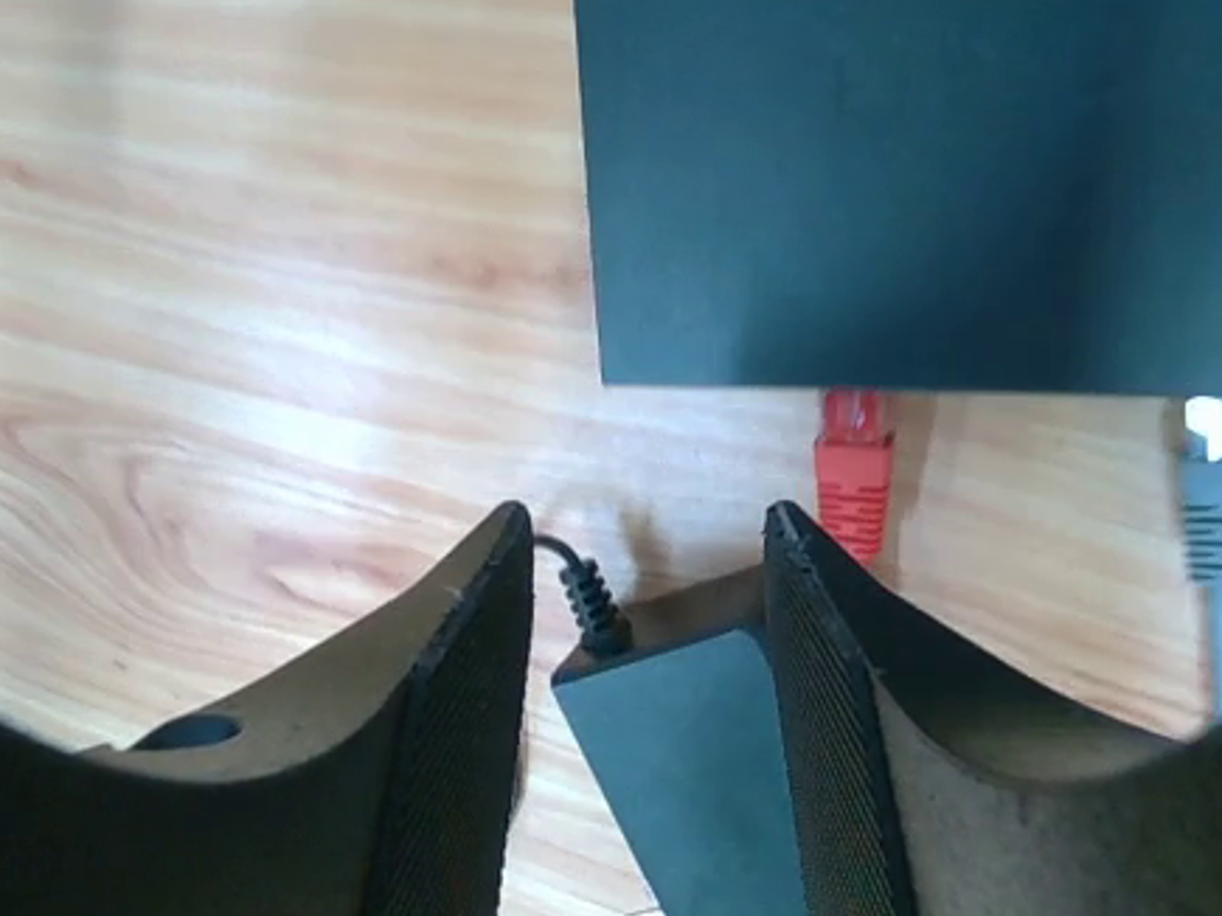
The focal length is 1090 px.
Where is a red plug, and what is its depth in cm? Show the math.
Pixel: (852, 456)
Edge pixels: (818, 477), (889, 477)
Span in pixels = 889 − 818 = 71 px
Real span ≈ 1.2 cm
Depth = focal length × real span / span in pixels = 1090 × 1.2 / 71 = 18.4 cm
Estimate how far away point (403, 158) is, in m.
0.226
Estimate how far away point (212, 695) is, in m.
0.281
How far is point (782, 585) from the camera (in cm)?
12.6
